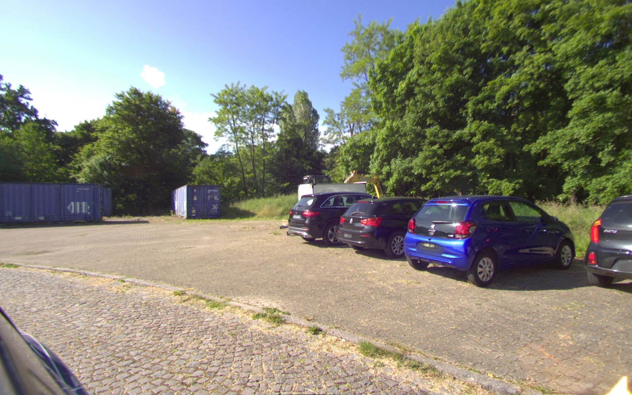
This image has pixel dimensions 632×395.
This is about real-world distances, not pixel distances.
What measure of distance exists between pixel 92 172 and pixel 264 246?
31445 millimetres

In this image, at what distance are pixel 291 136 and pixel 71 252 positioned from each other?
35.1 m

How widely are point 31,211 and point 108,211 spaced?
34.2 feet

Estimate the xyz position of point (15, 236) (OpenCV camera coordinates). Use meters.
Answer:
(-14.14, 1.87, 15.71)

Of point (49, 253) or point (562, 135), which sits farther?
point (562, 135)

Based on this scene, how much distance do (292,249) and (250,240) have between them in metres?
3.18

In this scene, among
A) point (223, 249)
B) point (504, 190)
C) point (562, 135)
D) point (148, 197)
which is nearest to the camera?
point (223, 249)

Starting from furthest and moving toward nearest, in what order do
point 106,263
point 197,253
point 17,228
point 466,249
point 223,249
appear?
1. point 17,228
2. point 223,249
3. point 197,253
4. point 106,263
5. point 466,249

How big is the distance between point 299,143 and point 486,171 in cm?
2807

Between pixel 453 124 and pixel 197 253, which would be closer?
pixel 197 253

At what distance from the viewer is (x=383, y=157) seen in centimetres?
2589

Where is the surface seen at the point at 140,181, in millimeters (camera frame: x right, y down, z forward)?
(-18350, -1544, 35282)

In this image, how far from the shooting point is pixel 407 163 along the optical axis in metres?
22.8

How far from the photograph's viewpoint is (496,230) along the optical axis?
17.5 ft

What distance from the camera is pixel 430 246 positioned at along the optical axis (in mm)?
5862

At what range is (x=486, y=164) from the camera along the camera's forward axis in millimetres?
18530

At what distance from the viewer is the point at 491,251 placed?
5.54 metres

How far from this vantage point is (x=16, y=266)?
8119mm

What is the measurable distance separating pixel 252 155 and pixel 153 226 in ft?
88.1

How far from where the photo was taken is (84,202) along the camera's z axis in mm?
21809

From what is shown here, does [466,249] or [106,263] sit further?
[106,263]

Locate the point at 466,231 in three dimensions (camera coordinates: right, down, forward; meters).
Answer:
(2.49, 0.54, 5.24)

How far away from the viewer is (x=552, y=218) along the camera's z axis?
6.22m
